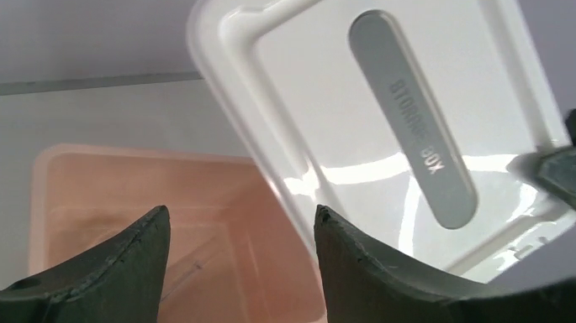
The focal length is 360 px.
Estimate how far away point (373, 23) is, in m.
0.23
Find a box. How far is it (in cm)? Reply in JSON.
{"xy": [81, 185], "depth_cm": 38.7}
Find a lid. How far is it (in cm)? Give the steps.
Pixel: (392, 93)
Opposite edges: (260, 165), (537, 60)
Span in the image = sqrt((537 - 260)**2 + (165 - 60)**2) = 296 px
True span ~ 21.4 cm
Depth = focal length * true span / span in the image = 360 * 21.4 / 296 = 26.0 cm
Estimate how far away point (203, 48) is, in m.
0.22
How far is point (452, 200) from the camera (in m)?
0.26
